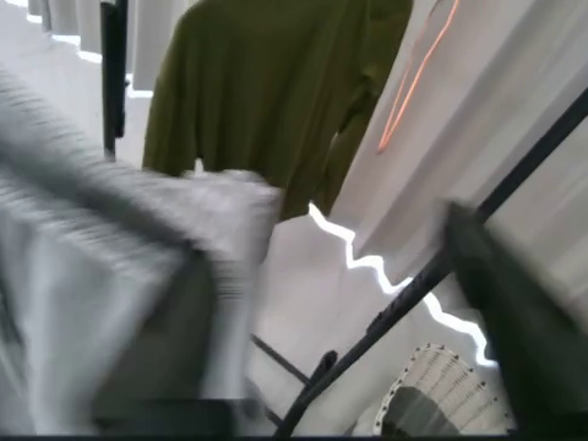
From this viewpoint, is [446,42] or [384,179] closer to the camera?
[446,42]

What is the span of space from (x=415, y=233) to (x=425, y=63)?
55.7 centimetres

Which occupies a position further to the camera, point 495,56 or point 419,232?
point 419,232

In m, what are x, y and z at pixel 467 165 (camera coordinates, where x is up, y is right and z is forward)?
(0.162, 0.510, 1.147)

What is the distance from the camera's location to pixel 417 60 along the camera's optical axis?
3.575 feet

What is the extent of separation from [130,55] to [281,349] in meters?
1.368

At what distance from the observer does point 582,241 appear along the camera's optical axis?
106.5cm

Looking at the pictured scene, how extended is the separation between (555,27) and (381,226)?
0.754 metres

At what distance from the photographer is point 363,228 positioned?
1476 mm

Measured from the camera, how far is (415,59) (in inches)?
42.83

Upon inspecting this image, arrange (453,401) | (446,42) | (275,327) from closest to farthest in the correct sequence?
(453,401) < (446,42) < (275,327)

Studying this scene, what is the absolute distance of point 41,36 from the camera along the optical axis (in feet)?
6.026

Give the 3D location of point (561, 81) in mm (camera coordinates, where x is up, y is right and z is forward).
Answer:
(333, 640, 915)

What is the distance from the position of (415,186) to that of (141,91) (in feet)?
4.163

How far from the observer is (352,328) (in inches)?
51.32

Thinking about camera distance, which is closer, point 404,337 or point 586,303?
point 586,303

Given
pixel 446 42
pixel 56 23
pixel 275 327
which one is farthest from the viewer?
pixel 56 23

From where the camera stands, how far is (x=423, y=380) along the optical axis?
34.55 inches

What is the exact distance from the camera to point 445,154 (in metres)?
1.172

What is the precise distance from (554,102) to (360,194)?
0.656 metres

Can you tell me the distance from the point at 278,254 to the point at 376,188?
416mm

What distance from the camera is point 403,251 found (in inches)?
55.28

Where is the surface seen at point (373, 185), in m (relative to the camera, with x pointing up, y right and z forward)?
(0.123, 0.274, 1.375)
